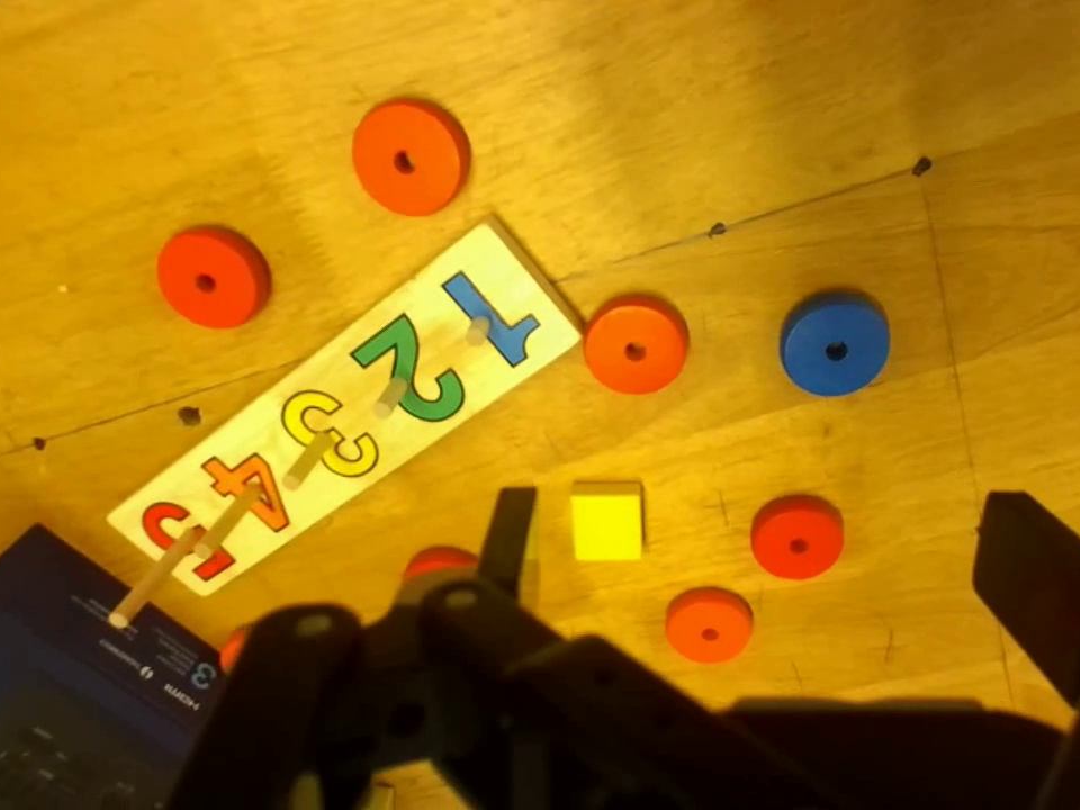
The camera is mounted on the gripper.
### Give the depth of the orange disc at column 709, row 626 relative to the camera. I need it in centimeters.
35.7

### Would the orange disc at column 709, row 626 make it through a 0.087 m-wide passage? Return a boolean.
true

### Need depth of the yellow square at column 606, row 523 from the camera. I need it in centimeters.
33.3

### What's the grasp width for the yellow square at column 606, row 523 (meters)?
0.029

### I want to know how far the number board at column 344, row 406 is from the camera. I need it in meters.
0.313

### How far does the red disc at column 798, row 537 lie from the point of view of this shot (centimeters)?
33.1

